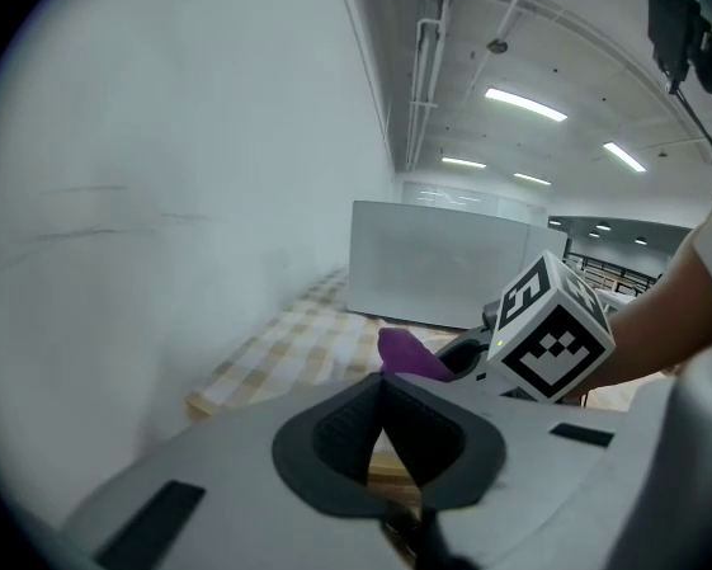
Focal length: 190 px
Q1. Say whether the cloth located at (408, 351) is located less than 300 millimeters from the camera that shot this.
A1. Yes.

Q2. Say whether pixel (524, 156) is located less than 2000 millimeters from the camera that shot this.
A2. No.

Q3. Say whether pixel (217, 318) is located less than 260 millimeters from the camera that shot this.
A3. No.

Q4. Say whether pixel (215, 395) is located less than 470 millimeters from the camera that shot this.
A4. Yes.

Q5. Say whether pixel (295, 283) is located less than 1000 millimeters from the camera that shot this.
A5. Yes.

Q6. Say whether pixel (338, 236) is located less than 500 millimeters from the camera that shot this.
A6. No.

